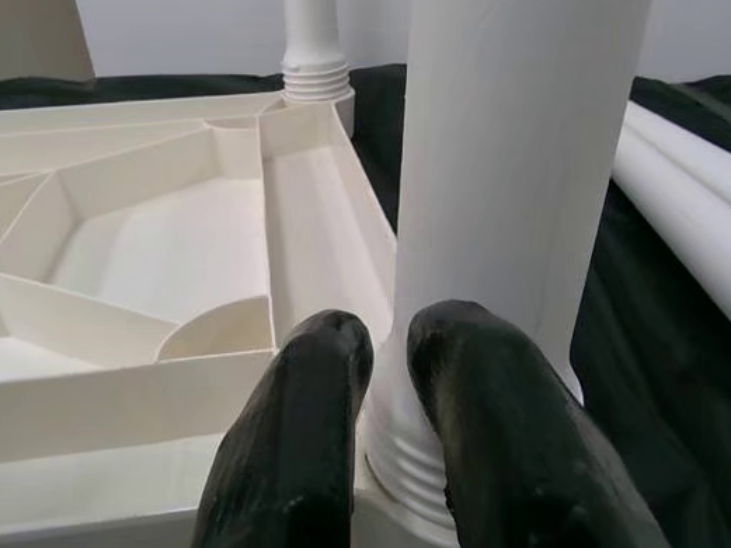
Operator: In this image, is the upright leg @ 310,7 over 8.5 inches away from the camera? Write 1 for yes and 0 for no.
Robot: 1
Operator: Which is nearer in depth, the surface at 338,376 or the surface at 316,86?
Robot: surface at 338,376
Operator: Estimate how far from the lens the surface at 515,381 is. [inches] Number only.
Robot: 2.8
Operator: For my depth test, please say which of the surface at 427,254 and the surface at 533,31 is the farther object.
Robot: surface at 427,254
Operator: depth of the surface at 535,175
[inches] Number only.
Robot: 3.5
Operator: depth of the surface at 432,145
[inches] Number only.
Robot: 3.6
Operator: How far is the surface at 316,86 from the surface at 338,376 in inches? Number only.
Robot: 13.6
